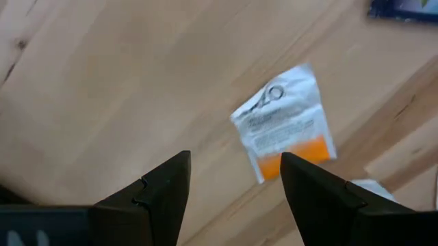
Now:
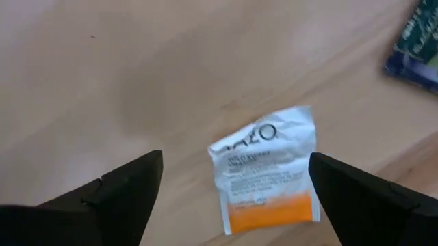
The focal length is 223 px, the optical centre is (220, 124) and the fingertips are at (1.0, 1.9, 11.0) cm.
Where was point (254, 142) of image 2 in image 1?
[266, 103]
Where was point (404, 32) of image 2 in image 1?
out of view
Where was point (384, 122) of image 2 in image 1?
[379, 61]
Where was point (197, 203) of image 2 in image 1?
[231, 162]
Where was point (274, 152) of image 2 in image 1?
[285, 108]
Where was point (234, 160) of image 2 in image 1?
[253, 121]
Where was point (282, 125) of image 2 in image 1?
[287, 84]
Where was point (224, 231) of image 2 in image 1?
[258, 181]
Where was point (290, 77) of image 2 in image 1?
[286, 42]
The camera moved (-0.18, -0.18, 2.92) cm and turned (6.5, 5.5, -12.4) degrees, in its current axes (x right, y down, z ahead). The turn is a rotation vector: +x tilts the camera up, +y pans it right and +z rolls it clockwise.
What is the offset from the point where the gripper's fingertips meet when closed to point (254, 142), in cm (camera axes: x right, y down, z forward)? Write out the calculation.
Match in image 1: (266, 103)
Lens distortion: small
Corrected for the turn = (266, 103) rotated by (-6.5, -5.5, 12.4) degrees = (245, 136)
Shift in x = 245 - 254 = -9 px, too small to triangulate
Depth by eye ~ 13.0 cm
Right of the camera = (x - centre x) * depth / focal length = (254 - 220) * 13.0 / 223 = 2.0 cm
Down from the camera = (y - centre y) * depth / focal length = (142 - 124) * 13.0 / 223 = 1.0 cm
From the fingertips = (right, down, depth) - fingertips = (2.0, 1.0, 13.0) - (1.0, 1.9, 11.0) = (1.0, -0.9, 2.0) cm
Would closing now pinch that exact spot? no
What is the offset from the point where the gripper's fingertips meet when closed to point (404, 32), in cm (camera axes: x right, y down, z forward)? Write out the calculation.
Match in image 1: out of view, so can't triangulate
Depth by eye ~ 11.9 cm
Right of the camera ~ 10.0 cm
Down from the camera ~ -5.0 cm
From the fingertips = (right, down, depth) - fingertips = (10.0, -5.0, 11.9) - (1.0, 1.9, 11.0) = (9.0, -6.9, 0.9) cm
Would closing now pinch that exact spot? no
